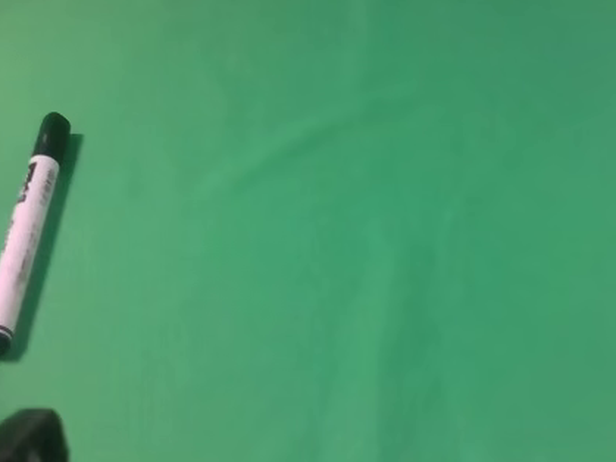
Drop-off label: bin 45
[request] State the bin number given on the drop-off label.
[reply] Bin 45
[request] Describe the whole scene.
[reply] A white marker with a dark cap lies on a plain green surface at the left side of the view. A blurry dark shape, probably part of the gripper, shows in the bottom-left corner. The rest of the surface is empty, with a few faint creases.
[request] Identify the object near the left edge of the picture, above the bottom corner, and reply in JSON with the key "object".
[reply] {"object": "marker pen"}
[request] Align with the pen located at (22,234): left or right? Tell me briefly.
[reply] Left for the pen located at (22,234).
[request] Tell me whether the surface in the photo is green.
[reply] Yes, the surface is green.
